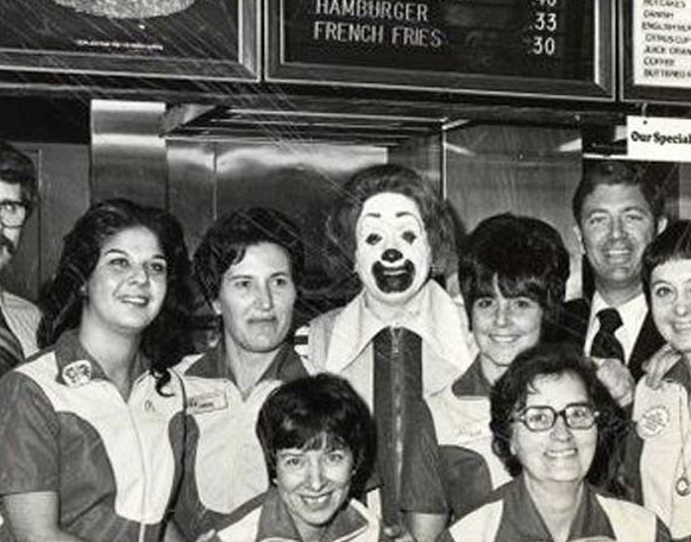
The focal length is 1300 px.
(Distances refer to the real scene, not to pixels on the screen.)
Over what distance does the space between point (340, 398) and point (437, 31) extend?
2.04ft

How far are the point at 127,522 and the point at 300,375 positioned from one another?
350mm

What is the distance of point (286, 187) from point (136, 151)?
0.81 ft

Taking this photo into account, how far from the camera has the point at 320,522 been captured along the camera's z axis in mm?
2018

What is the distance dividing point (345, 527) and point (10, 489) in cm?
51

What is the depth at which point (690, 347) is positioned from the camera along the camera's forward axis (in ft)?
7.31

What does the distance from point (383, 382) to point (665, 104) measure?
2.30ft

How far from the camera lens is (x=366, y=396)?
82.7 inches

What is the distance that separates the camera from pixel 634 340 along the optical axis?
2.22 m

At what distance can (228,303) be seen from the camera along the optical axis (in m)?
2.05

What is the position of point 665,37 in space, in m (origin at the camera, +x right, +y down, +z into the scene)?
(0.56, -0.41, 2.26)

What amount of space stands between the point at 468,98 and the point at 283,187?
1.13 feet

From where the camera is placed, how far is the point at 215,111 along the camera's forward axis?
6.73 feet

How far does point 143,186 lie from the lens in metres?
2.01

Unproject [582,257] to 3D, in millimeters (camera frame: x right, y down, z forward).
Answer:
(403, -23, 2207)

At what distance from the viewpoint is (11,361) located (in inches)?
77.1

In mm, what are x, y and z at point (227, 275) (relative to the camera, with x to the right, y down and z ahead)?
(-185, 6, 2053)

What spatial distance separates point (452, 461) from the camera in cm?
216
